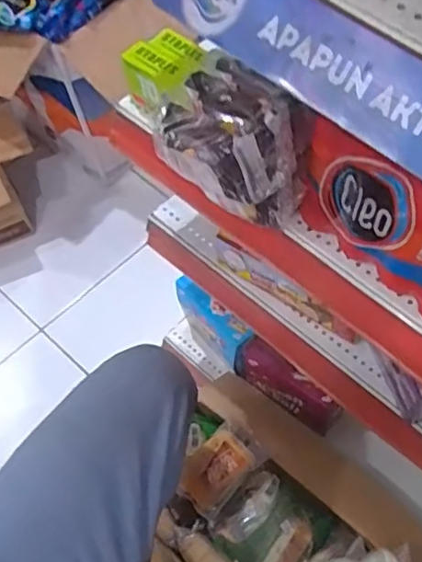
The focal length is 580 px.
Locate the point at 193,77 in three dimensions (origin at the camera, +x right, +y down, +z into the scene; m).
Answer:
(-0.011, -0.163, 0.540)

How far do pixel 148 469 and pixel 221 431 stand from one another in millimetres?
282

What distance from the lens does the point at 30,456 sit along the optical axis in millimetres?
567

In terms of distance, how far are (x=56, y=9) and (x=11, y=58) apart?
0.377 ft

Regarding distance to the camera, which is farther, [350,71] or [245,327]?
[245,327]

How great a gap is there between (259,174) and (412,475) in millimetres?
604

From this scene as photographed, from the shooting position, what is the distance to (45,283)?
1.298m

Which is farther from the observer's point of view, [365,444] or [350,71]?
[365,444]

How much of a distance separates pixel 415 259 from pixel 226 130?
0.187m

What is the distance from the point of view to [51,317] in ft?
4.082

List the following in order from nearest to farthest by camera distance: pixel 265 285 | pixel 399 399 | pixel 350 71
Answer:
pixel 350 71
pixel 399 399
pixel 265 285

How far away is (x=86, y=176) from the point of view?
142.5 centimetres

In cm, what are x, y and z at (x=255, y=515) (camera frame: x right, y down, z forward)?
(6.5, 34.8, 80.3)

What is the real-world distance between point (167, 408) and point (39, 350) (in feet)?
2.192

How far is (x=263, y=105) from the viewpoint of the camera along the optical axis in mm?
509

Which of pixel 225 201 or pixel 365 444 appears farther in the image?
pixel 365 444

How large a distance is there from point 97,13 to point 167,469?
35.39 inches

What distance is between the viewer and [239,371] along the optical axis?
0.944 metres

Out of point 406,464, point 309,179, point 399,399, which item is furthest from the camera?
point 406,464

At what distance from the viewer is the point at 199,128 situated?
0.528m

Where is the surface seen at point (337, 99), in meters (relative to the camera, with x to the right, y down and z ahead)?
(0.079, -0.104, 0.375)

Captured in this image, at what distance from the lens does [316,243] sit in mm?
581

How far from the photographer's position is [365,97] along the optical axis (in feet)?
1.190
